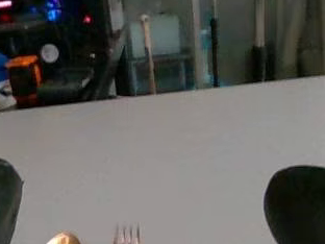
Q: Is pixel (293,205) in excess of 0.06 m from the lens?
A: yes
